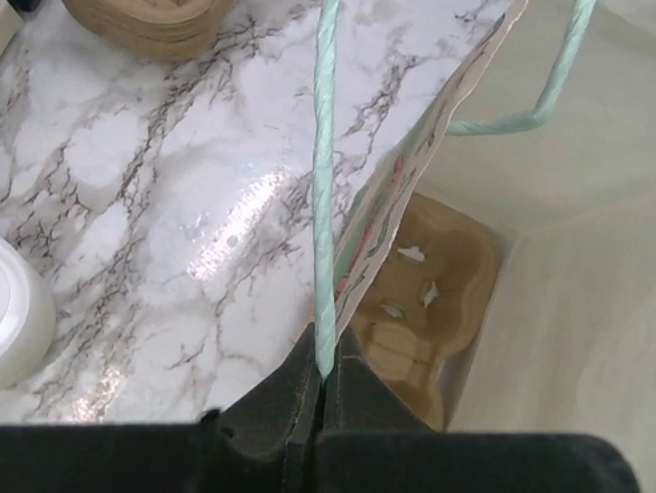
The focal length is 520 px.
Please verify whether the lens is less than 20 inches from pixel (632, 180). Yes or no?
Yes
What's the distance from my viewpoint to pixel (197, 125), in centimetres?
40.5
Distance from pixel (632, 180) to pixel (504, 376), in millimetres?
127
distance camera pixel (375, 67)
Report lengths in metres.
0.450
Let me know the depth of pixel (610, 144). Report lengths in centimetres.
22.4
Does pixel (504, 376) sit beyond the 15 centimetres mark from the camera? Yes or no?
Yes
